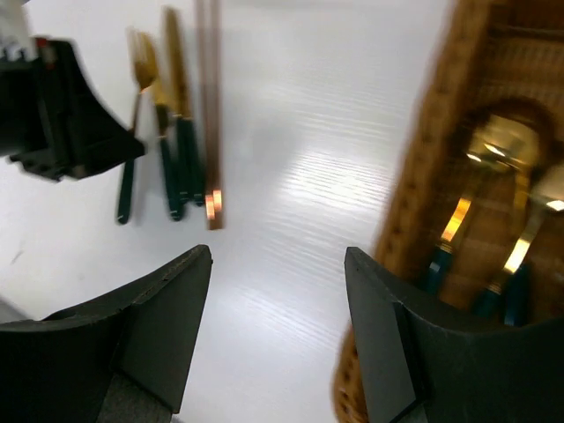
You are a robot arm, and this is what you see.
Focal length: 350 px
Report the distance the wicker tray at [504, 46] lies ahead of the fingertips along the gripper's heading. Use mm. Roughly is fine. Answer in JSON.
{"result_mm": 136}
After going 150 millimetres forward, am I still short of the spoon at [508, 141]? Answer in JSON.
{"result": false}
For alignment with the spoon at [508, 141], what lateral step should the arm take? Use mm. Roughly is fine. Answer in JSON. Count left as positive.
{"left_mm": -139}
Which way must you shift to be aligned with the wicker tray: left or right? Answer in JSON.
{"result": "right"}
